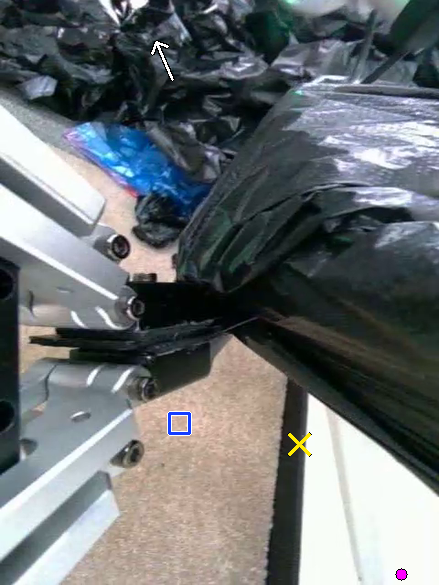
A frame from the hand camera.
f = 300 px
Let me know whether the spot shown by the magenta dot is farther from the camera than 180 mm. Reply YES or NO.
YES
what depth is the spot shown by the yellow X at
About 598 mm
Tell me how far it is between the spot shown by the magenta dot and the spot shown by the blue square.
About 309 mm
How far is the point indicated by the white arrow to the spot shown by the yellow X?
About 990 mm
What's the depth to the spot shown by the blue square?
About 540 mm
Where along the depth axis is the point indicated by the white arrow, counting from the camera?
About 759 mm
